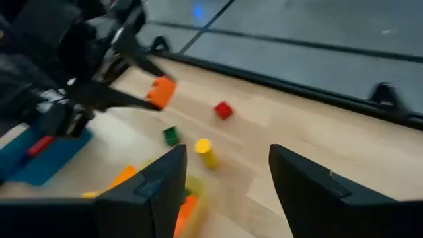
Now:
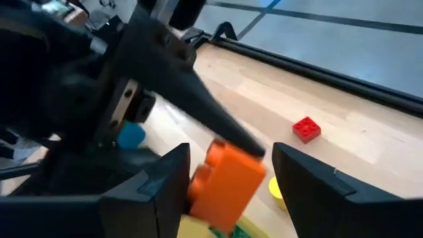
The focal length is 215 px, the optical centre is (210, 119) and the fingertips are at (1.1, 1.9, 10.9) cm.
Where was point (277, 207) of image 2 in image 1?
[203, 166]
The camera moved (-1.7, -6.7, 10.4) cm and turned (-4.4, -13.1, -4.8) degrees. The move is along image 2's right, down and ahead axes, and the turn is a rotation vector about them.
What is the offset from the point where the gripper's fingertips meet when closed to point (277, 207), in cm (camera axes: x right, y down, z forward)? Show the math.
In image 1: (203, 166)
Lens distortion: small
With the camera's turn undone = (203, 166) rotated by (4.4, 13.1, 4.8) degrees = (249, 151)
Shift in y = 151 - 207 = -56 px
Pixels from centre = 151 - 119 = 32 px
Depth = (focal length × move down - pixels from centre × move ahead) / shift = (215 × (-6.7) - 32 × 10.4) / (-56) = (-1440.5 - 332.8) / (-56) = -1773.3 / (-56) = 31.7 cm
Right of the camera = (x - centre x) × depth / focal length = (277 - 210) × 31.7 / 215 = 9.9 cm
Down from the camera = (y - centre y) × depth / focal length = (207 - 119) × 31.7 / 215 = 13.0 cm
Offset = (right, down, depth) - fingertips = (9.9, 13.0, 31.7) - (1.1, 1.9, 10.9) = (8.8, 11.1, 20.8) cm
Would closing now pinch that exact spot? no
